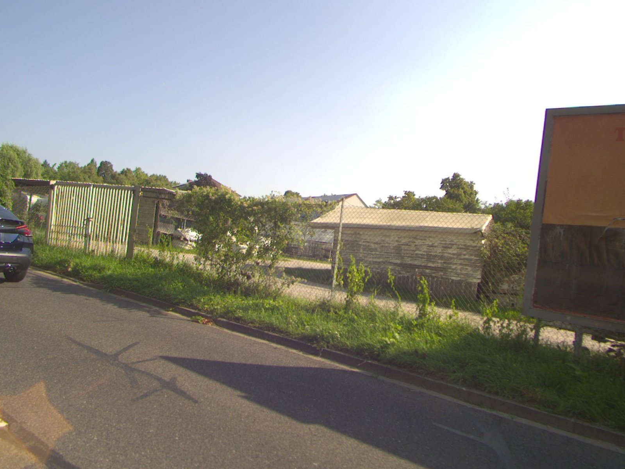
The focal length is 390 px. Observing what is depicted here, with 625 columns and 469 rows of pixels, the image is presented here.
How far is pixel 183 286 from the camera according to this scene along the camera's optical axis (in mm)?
7811

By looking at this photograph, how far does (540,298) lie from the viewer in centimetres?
516

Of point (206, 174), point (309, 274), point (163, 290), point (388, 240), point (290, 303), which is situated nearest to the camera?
point (290, 303)

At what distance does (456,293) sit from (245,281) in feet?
23.6

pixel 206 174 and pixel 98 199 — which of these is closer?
pixel 98 199

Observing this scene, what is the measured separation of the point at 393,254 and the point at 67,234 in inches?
400

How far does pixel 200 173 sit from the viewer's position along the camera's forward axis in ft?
253

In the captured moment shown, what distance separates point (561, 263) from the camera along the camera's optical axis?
16.6ft

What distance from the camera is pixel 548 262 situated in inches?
202

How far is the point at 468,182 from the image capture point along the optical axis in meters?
79.7

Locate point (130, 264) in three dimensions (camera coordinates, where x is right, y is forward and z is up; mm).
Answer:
(-4465, 9491, -697)

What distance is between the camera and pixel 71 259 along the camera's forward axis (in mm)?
9595

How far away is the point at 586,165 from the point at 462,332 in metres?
2.71

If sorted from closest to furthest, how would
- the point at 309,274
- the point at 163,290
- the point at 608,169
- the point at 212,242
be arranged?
the point at 608,169, the point at 163,290, the point at 212,242, the point at 309,274

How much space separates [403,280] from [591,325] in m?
7.96

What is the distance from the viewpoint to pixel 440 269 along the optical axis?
12258mm

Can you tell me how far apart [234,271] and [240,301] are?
3.87ft

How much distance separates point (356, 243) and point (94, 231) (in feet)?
26.8

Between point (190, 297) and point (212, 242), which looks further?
point (212, 242)

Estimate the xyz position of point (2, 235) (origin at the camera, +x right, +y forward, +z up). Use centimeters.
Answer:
(-536, 674, -3)

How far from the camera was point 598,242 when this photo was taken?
4.90 metres

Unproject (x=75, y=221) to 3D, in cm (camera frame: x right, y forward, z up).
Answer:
(-695, 1143, 35)

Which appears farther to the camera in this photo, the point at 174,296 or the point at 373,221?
the point at 373,221
